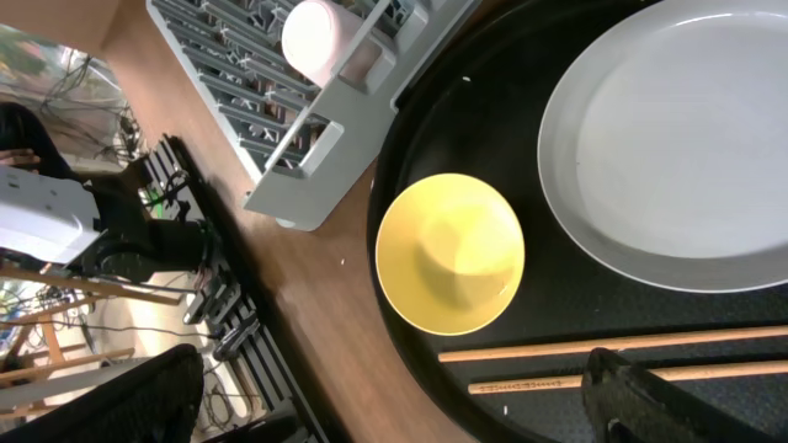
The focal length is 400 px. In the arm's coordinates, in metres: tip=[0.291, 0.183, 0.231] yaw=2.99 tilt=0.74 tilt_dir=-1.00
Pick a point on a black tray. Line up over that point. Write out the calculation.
Black tray: at (466, 123)
Spot straight below the gripper: (555, 295)
Offset right in the image ≈ -0.069 m
Offset up in the image ≈ 0.144 m
Image right, in the arm's axes = (cos(yaw), sin(yaw)) = (cos(2.99), sin(2.99)) = (-0.989, 0.151)
Image up, in the arm's axes = (-sin(yaw), cos(yaw)) = (-0.151, -0.989)
Move = offset right · image right + offset up · image up = -0.069 · (-0.989, 0.151) + 0.144 · (-0.151, -0.989) = (0.046, -0.153) m
New position = tip + move = (0.291, 0.183) + (0.046, -0.153) = (0.337, 0.030) m
Length of the move = √(0.046² + (-0.153)²) = 0.160 m
Lined up already (within 0.02 m)? 0.160 ≥ 0.02, so no
